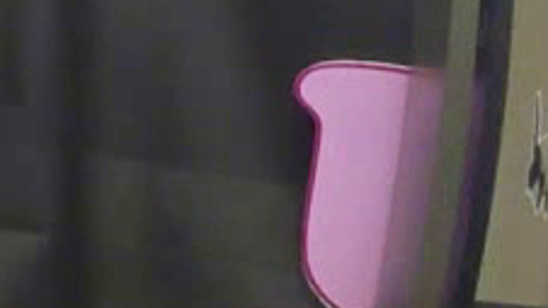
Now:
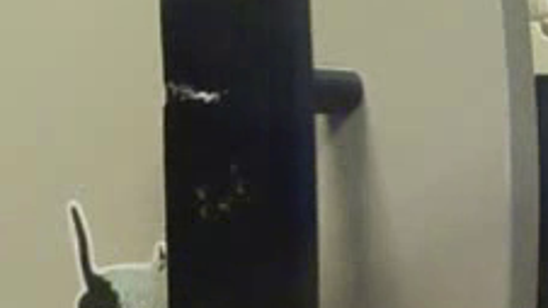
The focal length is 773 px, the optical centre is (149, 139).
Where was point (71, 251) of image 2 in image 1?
out of view
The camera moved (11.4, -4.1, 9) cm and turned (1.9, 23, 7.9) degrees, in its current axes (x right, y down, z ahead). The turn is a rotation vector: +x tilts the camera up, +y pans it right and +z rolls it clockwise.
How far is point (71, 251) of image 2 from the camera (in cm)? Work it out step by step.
In image 1: out of view, so can't triangulate
Estimated depth ≈ 21.8 cm
